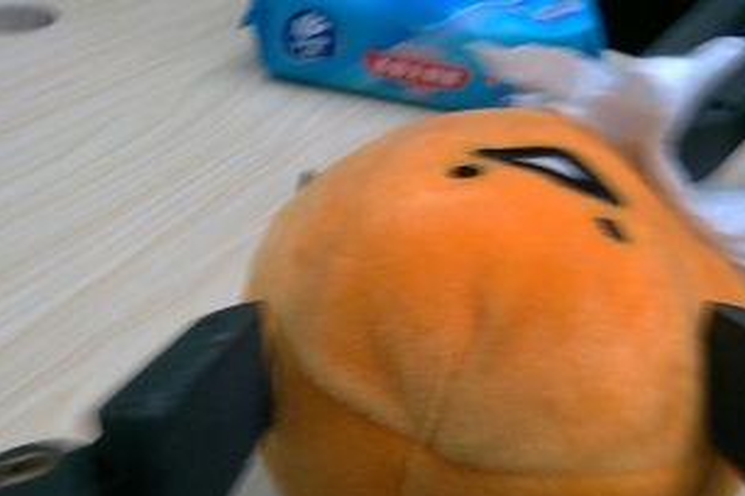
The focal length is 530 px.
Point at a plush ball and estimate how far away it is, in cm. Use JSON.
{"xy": [487, 282], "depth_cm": 8.4}
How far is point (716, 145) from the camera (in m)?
0.118
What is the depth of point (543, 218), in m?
0.083
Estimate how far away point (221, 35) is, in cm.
35.7
